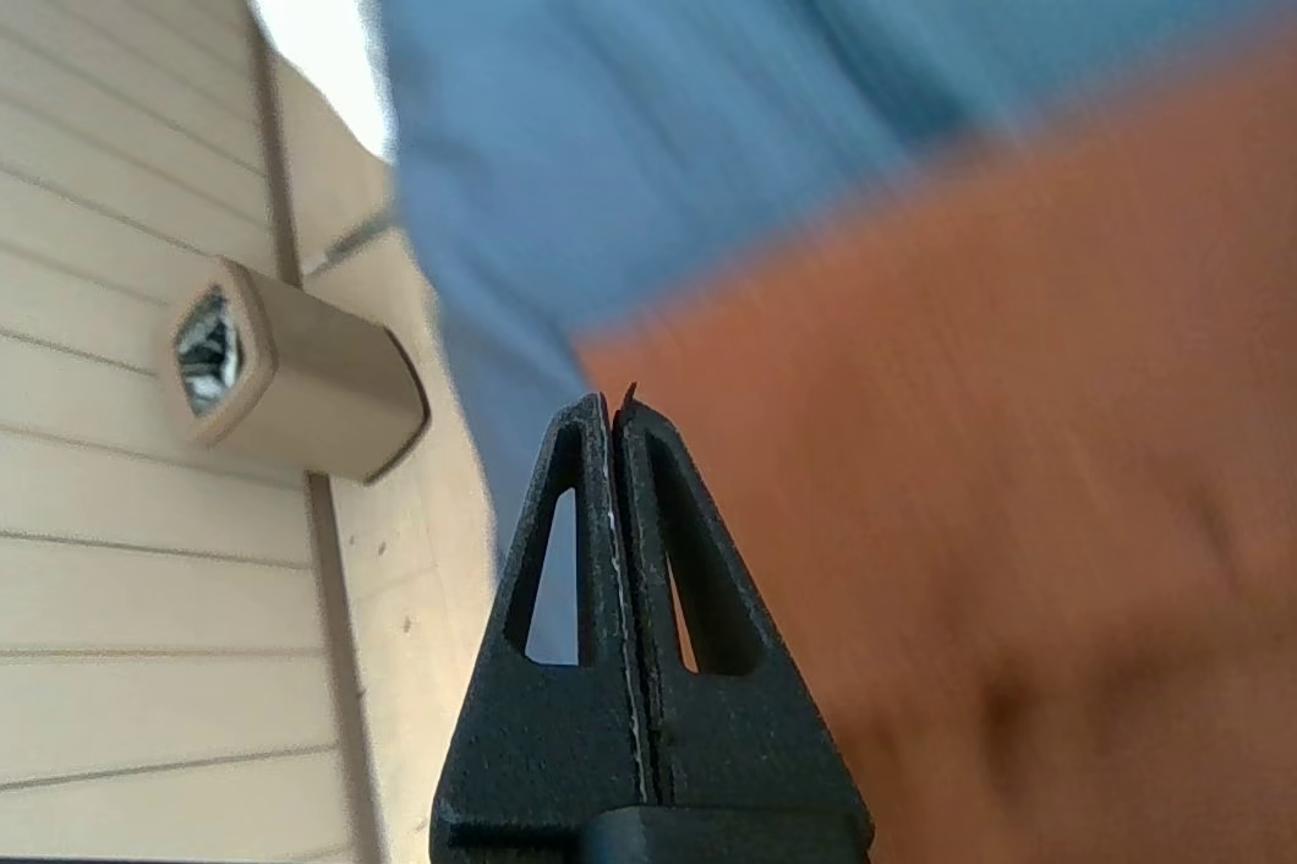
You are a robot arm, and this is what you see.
Of the garment at pixel (633, 132) and the tan bin at pixel (312, 405), nearest the camera position is the garment.
The length of the tan bin at pixel (312, 405) is about 33.8 centimetres.
The actual distance between the garment at pixel (633, 132) and the tan bin at pixel (312, 405) is close to 73.1 centimetres.
The tan bin at pixel (312, 405) is roughly 21.9 centimetres across.
